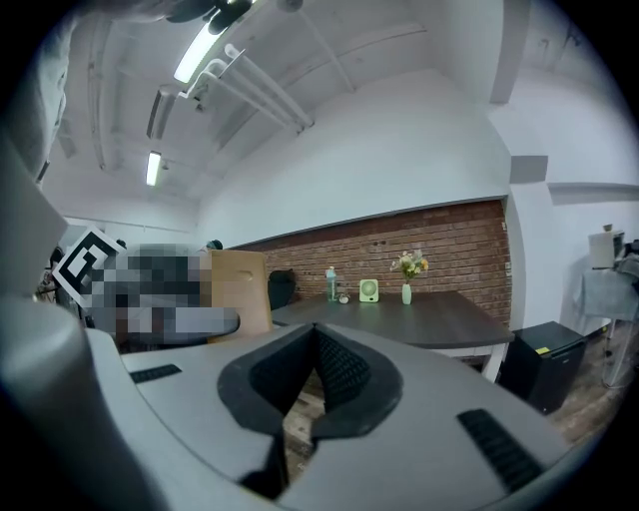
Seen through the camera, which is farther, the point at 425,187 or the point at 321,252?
the point at 321,252

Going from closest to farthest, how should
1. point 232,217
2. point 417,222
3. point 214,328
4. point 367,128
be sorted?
point 214,328
point 417,222
point 367,128
point 232,217

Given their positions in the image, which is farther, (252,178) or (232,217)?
(232,217)

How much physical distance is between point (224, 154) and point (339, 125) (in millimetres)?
2217

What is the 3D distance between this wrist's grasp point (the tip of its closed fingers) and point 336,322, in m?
0.672

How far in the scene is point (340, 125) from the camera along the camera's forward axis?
4.467ft

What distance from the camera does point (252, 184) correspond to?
2.122 meters

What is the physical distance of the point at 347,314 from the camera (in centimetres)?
80.5

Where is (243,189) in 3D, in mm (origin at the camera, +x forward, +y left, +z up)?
(2256, 1267, 1051)

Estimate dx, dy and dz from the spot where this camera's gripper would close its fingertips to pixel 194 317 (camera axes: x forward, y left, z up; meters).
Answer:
(0.003, 0.109, -0.008)

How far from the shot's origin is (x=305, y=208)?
1.541 m

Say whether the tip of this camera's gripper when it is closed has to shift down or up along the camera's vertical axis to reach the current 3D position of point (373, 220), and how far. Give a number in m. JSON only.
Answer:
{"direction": "up", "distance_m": 0.341}

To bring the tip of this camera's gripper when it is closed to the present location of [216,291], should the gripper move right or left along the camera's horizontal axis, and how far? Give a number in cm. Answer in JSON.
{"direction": "left", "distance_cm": 11.6}

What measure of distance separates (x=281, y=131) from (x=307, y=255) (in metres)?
1.926

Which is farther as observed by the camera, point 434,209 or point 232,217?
point 232,217

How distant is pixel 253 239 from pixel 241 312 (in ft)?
6.650

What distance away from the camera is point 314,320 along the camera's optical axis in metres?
0.748

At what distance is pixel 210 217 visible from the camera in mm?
3025

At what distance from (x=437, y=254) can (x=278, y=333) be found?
4.361 ft

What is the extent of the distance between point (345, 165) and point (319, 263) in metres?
1.027

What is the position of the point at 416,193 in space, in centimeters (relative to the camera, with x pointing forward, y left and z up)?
(99.1, -74.7, 45.1)

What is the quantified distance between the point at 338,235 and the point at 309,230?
32.4cm

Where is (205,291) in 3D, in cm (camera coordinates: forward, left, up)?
(14.9, 13.3, -4.7)

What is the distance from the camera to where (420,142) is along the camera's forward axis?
953mm

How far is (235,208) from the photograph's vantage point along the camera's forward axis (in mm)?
2353

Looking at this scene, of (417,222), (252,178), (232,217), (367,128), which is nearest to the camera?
(417,222)

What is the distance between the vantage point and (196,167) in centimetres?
240.8
